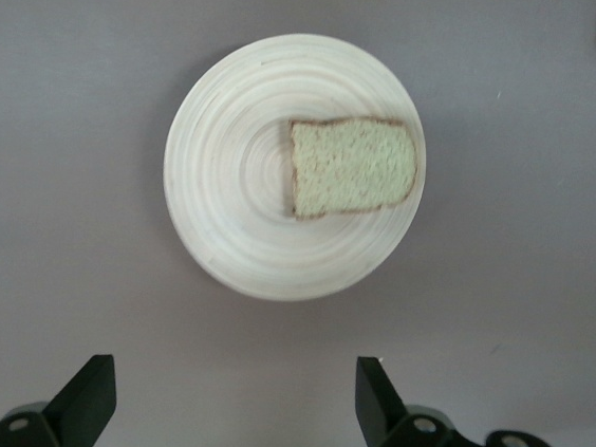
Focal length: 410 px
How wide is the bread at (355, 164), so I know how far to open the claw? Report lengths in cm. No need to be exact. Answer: 14 centimeters
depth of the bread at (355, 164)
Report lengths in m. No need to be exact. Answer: 0.47 meters
